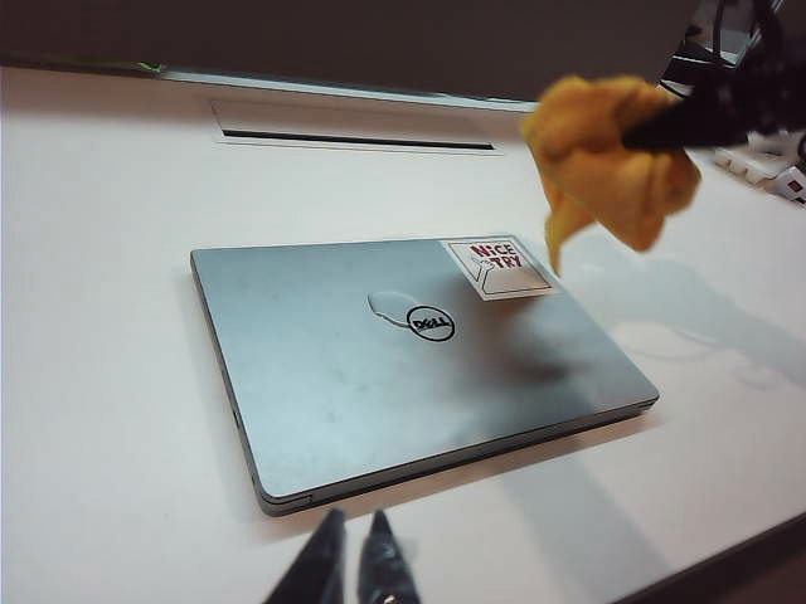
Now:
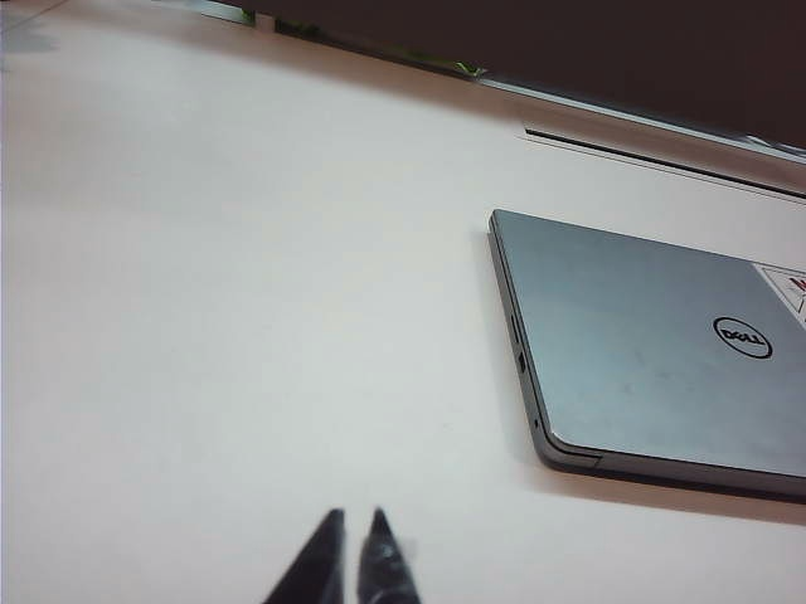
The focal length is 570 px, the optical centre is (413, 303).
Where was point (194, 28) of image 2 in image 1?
out of view
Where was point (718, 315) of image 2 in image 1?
[410, 306]
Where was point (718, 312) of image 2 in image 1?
[410, 304]
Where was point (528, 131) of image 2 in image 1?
[225, 132]
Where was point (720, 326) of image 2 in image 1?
[412, 318]
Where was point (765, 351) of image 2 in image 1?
[449, 332]
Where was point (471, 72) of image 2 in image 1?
[153, 68]
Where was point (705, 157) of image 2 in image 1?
[402, 124]
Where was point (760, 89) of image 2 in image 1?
[435, 52]
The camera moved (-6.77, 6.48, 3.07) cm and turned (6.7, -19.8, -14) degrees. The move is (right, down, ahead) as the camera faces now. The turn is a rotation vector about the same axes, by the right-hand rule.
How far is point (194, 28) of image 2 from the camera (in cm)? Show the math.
Match in image 1: out of view, so can't triangulate
Depth by eye ~ 64.7 cm
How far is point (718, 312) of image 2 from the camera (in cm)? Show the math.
Match in image 1: (410, 304)
Lens distortion: small
Without the rotation = (410, 304) rotated by (-6.7, 19.8, 14) degrees = (605, 398)
Parallax in x = 605 - 718 = -113 px
Pixels from centre = 605 - 413 = 192 px
Depth = (focal length * move right - pixels from centre * move ahead) / parallax = (570 * (-6.77) - 192 * 3.07) / (-113) = (-3858.9 - 589.44) / (-113) = -4448.34 / (-113) = 39.4 cm
